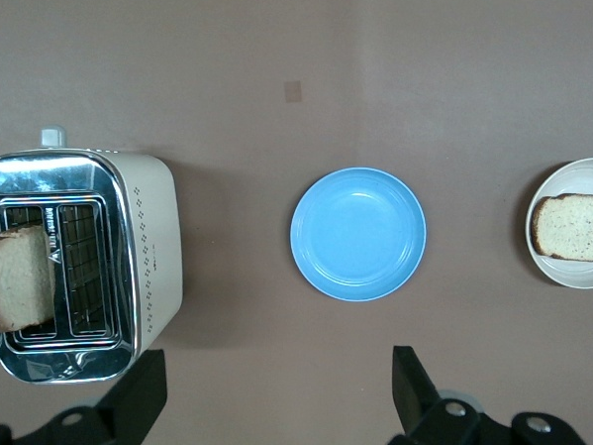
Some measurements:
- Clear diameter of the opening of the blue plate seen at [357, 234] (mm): 184 mm
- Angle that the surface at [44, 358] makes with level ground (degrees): 8°
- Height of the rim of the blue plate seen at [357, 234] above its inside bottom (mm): 13 mm
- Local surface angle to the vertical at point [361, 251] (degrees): 88°
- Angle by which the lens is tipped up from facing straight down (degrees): 8°
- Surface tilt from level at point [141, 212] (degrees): 88°
